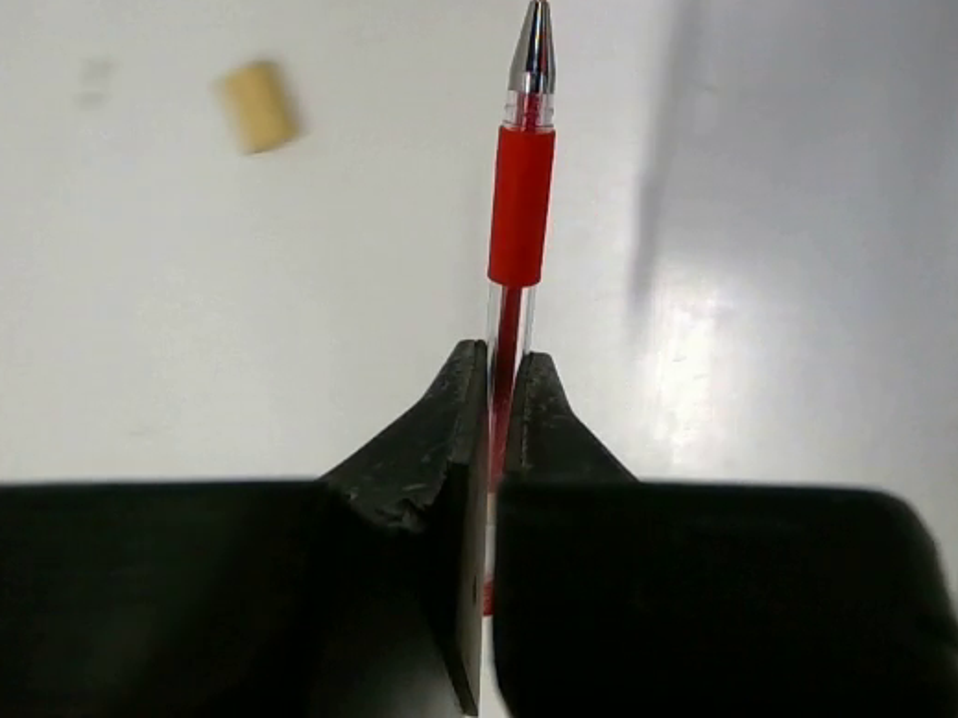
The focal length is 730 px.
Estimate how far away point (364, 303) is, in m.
0.316
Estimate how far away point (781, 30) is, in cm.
23.9
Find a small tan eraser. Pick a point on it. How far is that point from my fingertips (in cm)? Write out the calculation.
Where the fingertips would meet: at (505, 363), depth ≈ 14.9 cm
Small tan eraser: at (253, 91), depth ≈ 29.6 cm
Forward = object depth - fingertip depth = 29.6 - 14.9 = 14.7 cm
Right of the fingertips ≈ -10.9 cm
Down from the fingertips ≈ -9.5 cm
Straight-line distance = sqrt(forward^2 + right^2 + down^2) = sqrt(14.7^2 + (-10.9)^2 + (-9.5)^2) = 20.6 cm
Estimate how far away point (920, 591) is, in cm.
3.1
